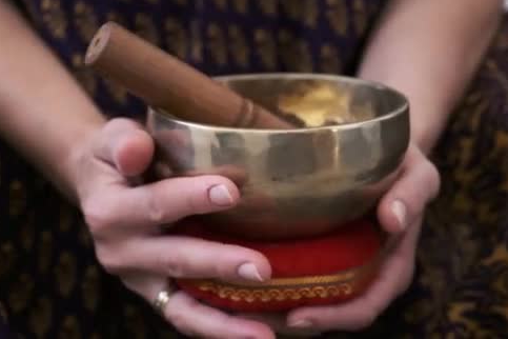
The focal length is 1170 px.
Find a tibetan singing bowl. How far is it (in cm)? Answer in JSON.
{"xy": [292, 158], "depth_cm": 52.5}
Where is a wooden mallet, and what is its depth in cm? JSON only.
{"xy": [171, 83], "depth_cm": 55.9}
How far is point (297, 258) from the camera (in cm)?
56.1
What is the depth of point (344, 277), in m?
0.574
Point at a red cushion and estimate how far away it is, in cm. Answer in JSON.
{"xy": [296, 268], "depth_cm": 55.8}
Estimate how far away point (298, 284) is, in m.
0.562
